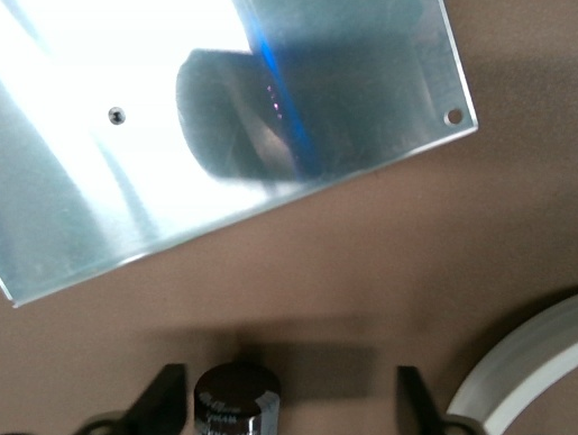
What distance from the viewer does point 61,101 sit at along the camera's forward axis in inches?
4.17

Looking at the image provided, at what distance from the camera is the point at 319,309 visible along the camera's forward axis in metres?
0.156

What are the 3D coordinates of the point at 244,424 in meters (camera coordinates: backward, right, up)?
(-0.139, -0.014, -0.067)

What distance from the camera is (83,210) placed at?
0.369 ft

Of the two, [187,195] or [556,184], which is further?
[556,184]

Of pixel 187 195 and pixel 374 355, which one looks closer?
pixel 187 195

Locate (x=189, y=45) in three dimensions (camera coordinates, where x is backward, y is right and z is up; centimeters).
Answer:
(-10.1, -2.2, 3.9)

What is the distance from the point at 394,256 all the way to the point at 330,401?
0.209ft

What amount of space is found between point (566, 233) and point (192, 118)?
127mm

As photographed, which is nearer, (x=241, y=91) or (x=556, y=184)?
(x=241, y=91)

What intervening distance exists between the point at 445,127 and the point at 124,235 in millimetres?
84

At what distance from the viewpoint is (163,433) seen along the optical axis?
0.134 m

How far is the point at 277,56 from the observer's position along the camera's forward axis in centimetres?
10.0

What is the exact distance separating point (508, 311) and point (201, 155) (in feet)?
0.394

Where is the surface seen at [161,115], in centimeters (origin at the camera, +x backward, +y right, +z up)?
(-10.5, -3.0, 2.4)

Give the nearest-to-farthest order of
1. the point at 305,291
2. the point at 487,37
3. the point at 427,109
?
the point at 427,109, the point at 487,37, the point at 305,291

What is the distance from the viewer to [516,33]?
12.9 cm

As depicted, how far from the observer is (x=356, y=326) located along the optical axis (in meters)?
0.157

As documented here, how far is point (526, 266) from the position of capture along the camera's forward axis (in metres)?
0.147

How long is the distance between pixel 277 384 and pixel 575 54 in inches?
5.74

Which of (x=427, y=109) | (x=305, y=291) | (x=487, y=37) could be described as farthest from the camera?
(x=305, y=291)

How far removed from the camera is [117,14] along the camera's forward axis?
0.100 meters

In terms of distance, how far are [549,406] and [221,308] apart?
13.2 cm
